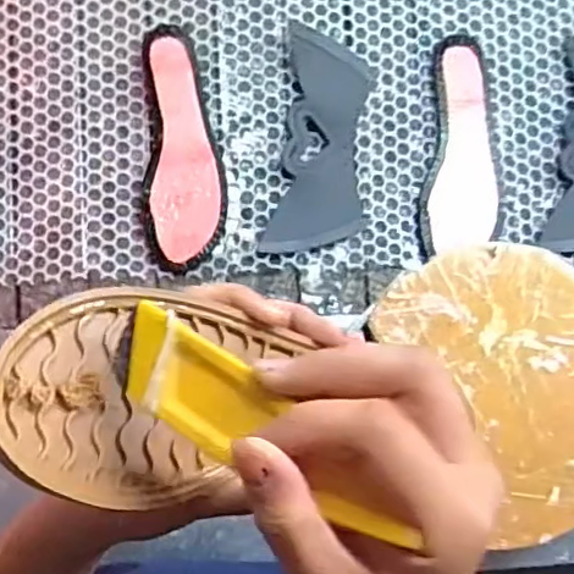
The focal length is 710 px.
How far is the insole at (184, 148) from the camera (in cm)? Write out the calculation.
Opposite edges: (180, 31), (182, 270)
Physical span ~ 22.6 cm
Span in pixels = sqrt((182 - 180)**2 + (270 - 31)**2) = 239 px
Distance from the camera = focal length * physical span / span in pixels = 710 * 22.6 / 239 = 67.1 cm
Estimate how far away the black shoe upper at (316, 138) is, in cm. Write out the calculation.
Opposite edges: (320, 32), (290, 253)
Physical span ~ 21.5 cm
Span in pixels = sqrt((320 - 290)**2 + (253 - 32)**2) = 223 px
Distance from the camera = focal length * physical span / span in pixels = 710 * 21.5 / 223 = 68.5 cm
